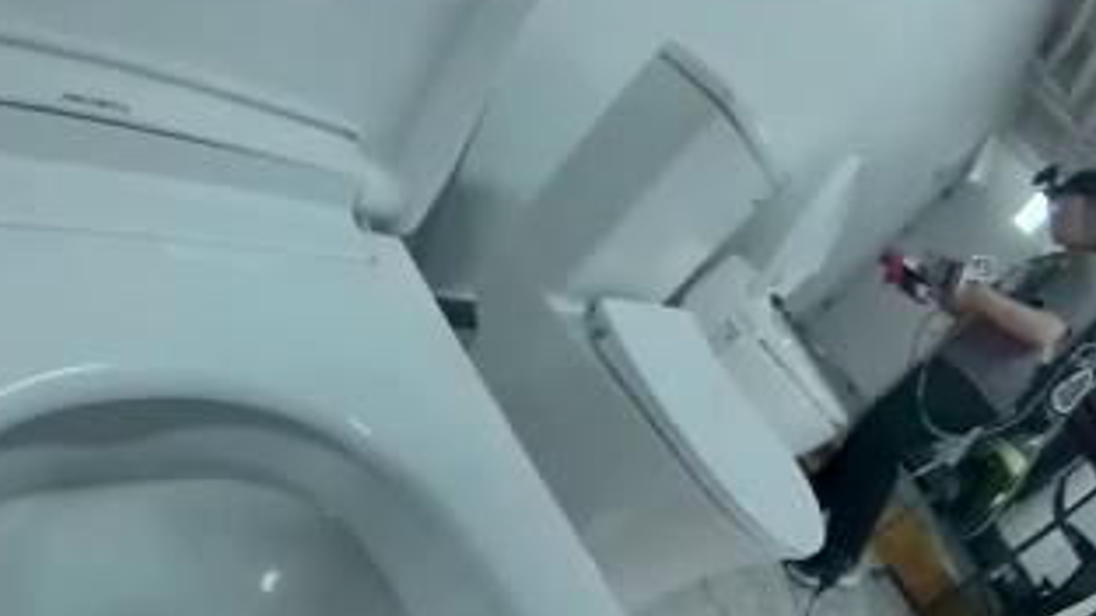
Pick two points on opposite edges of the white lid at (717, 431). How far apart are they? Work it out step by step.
Physical span ~ 42.7 cm
Edge pixels: (619, 301), (808, 553)
Apparent span = sqrt((808 - 619)**2 + (553 - 301)**2) = 315 px
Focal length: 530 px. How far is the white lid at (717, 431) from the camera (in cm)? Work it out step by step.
Depth = focal length * physical span / apparent span = 530 * 42.7 / 315 = 71.8 cm
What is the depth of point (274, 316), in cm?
24.6
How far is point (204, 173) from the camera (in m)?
0.243
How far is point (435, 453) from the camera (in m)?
0.277
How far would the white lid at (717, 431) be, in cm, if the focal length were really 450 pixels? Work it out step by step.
Depth = focal length * physical span / apparent span = 450 * 42.7 / 315 = 61.0 cm
